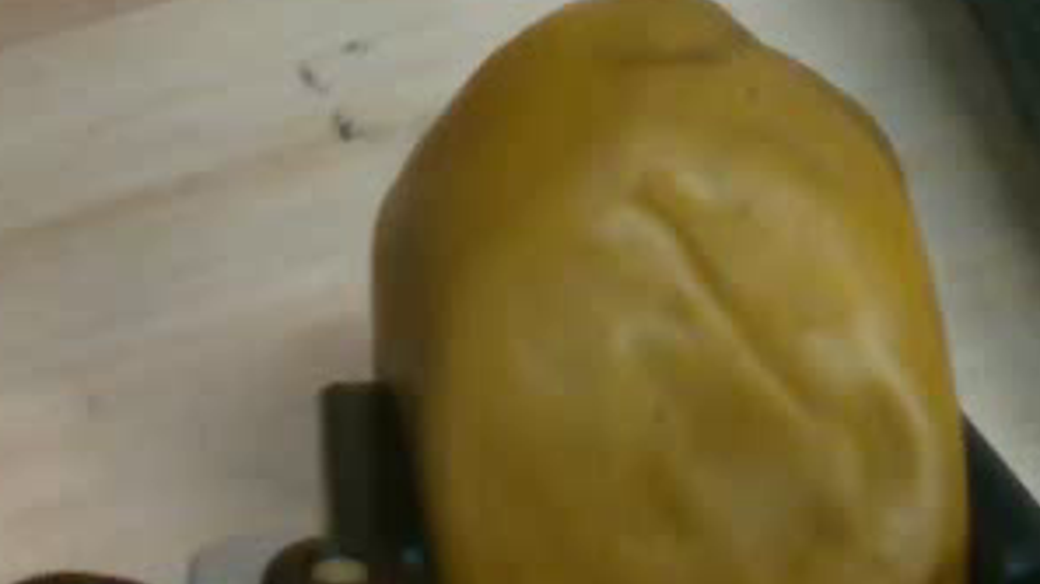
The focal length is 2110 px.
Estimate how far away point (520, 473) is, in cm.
15.2
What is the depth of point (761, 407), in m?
0.150
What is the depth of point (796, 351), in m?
0.152
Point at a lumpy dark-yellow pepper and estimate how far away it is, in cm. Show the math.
Pixel: (677, 407)
Edge pixels: (423, 474), (951, 365)
Span in pixels = √((951 - 423)² + (474 - 365)²) = 539 px
True span ≈ 4.0 cm
Distance = focal length · true span / span in pixels = 2110 · 4.0 / 539 = 15.7 cm
